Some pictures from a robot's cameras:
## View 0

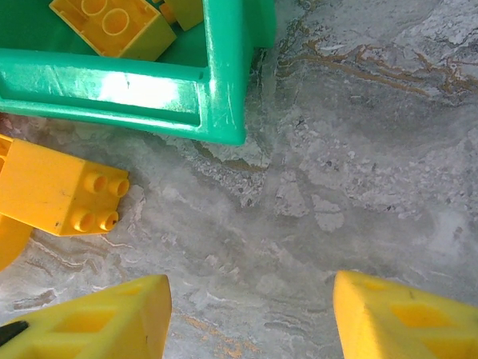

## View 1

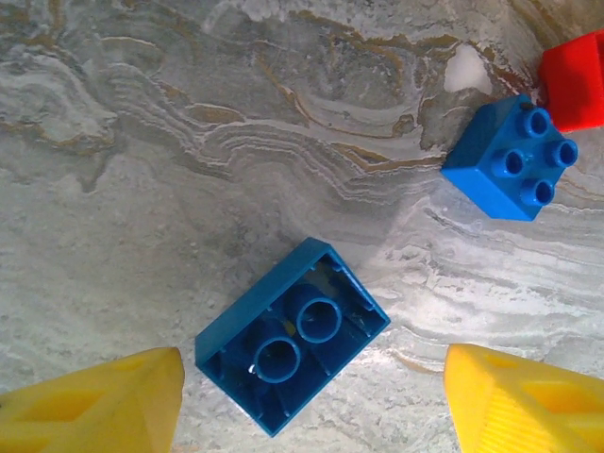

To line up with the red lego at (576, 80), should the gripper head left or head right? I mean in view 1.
Right.
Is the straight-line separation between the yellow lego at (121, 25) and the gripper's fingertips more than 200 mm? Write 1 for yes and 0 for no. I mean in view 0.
0
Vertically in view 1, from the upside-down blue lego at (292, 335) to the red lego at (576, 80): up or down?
Up.
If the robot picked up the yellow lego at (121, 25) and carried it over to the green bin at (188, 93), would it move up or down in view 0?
Down.
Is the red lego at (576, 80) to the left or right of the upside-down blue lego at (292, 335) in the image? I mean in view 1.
Right.
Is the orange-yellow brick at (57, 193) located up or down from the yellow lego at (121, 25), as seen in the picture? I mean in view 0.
Down.
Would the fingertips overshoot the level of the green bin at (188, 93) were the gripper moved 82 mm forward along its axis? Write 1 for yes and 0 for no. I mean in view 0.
1
